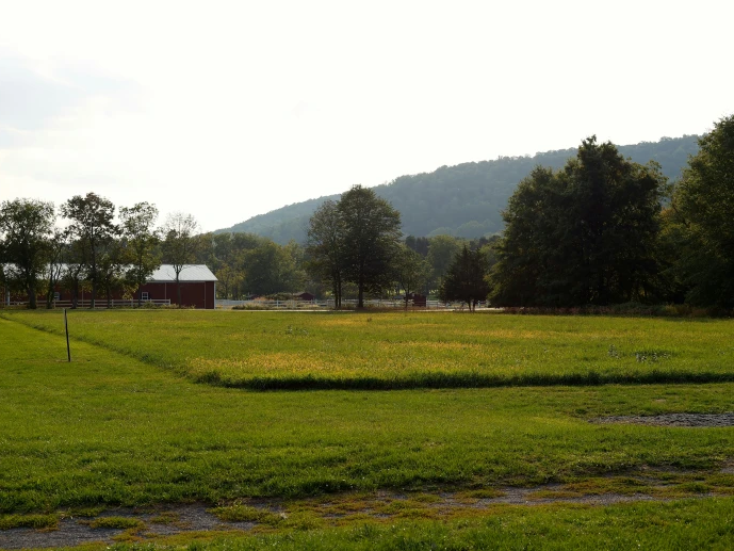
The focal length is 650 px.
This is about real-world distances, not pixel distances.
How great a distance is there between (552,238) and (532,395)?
5445cm

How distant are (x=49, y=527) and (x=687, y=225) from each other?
6626 cm

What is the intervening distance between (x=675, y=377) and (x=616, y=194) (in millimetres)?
49604

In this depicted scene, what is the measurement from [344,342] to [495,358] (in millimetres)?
9750

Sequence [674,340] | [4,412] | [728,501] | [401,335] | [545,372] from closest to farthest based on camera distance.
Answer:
[728,501] < [4,412] < [545,372] < [674,340] < [401,335]

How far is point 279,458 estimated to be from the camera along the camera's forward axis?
1053 centimetres

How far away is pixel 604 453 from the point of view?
11.0 m

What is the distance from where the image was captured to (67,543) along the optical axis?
7521 mm

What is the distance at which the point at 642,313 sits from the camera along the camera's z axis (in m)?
57.2

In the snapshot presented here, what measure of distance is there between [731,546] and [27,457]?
1006 centimetres

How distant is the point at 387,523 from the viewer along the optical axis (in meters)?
7.91

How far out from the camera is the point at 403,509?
847 centimetres

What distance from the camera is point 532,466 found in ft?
33.5

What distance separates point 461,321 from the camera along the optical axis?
168 ft

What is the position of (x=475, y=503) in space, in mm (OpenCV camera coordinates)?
(1449, 3044, 8775)

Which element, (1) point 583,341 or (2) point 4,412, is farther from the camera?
(1) point 583,341

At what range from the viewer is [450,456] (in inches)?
422

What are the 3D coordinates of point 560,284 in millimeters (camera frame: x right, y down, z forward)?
(19822, 878, 67438)

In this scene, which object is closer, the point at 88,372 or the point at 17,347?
the point at 88,372

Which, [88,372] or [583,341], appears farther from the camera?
[583,341]

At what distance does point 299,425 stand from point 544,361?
42.4 feet

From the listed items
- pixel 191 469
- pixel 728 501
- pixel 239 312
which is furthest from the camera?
pixel 239 312

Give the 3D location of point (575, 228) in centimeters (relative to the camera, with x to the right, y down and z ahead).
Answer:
(2125, -477, 6716)
